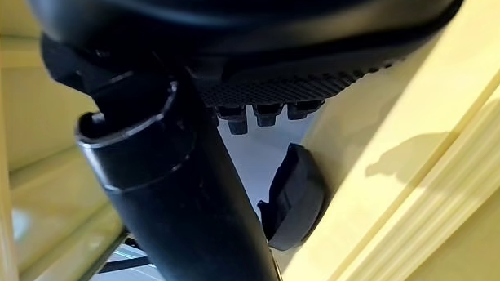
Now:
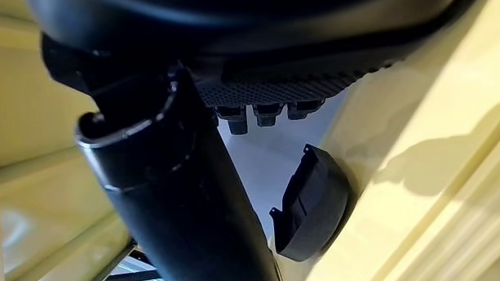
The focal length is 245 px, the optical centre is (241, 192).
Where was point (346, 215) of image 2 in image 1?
[322, 210]
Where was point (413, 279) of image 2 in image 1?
[369, 266]
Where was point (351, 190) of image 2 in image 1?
[327, 187]
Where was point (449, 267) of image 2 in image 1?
[394, 257]
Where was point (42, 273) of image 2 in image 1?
[48, 264]
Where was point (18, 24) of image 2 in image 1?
[24, 42]
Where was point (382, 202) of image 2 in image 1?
[351, 202]
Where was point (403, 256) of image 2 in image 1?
[362, 248]
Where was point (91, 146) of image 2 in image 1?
on the gripper
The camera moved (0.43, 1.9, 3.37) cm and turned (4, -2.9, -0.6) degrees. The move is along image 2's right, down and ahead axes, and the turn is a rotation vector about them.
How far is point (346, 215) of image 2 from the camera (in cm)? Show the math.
Match in image 1: (322, 210)
Lens distortion: small
With the camera's turn undone = (322, 210) rotated by (-4, 2.9, 0.6) degrees = (336, 229)
Shift in y = 229 − 215 = 14 px
Pixels from centre = 229 − 192 = 37 px
Depth = (focal length × move down − pixels from centre × move ahead) / shift = (245 × 1.9 − 37 × 3.37) / 14 = (465.5 − 124.69) / 14 = 340.81 / 14 = 24.3 cm
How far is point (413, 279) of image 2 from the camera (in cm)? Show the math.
Match in image 1: (369, 266)
Lens distortion: small
With the camera's turn undone = (369, 266) rotated by (-4, 2.9, 0.6) degrees = (388, 289)
Shift in x = 388 − 413 = -25 px
Pixels from centre = 388 − 241 = 147 px
Depth = (focal length × move right − pixels from centre × move ahead) / shift = (245 × 0.43 − 147 × 3.37) / (-25) = (105.35 − 495.39) / (-25) = -390.04 / (-25) = 15.6 cm
